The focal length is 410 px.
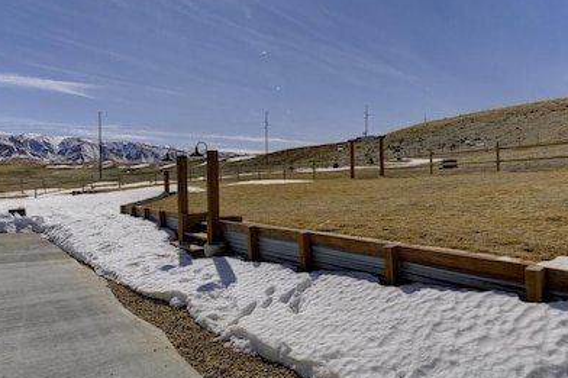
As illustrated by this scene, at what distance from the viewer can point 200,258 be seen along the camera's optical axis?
731 cm

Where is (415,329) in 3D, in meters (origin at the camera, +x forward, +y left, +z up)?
(3.59, -1.18, -1.26)

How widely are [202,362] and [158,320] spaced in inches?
56.0

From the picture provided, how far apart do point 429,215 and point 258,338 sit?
3.82m

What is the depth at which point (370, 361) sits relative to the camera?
136 inches

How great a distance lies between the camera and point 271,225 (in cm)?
718

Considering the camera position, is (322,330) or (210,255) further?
(210,255)

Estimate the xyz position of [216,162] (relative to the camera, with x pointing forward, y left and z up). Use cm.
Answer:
(745, 118, 46)

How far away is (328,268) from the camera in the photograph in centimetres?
534

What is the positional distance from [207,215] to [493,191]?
241 inches

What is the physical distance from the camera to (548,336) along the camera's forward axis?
289 centimetres

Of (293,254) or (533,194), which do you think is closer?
(293,254)

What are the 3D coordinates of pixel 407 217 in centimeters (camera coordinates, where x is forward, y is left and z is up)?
(668, -208, -49)

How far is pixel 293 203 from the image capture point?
10534 millimetres

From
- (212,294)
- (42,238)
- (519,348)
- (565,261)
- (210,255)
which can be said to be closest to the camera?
(519,348)

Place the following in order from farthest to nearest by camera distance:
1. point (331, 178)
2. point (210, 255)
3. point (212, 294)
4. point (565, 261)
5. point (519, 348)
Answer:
1. point (331, 178)
2. point (210, 255)
3. point (212, 294)
4. point (565, 261)
5. point (519, 348)

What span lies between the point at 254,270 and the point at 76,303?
8.28 ft

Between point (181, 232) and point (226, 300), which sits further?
point (181, 232)

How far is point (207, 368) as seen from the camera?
4.02m

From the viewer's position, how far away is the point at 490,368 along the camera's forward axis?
2892 millimetres

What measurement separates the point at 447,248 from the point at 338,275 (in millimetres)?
1353

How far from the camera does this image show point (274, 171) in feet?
121

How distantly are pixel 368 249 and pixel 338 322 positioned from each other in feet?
3.29
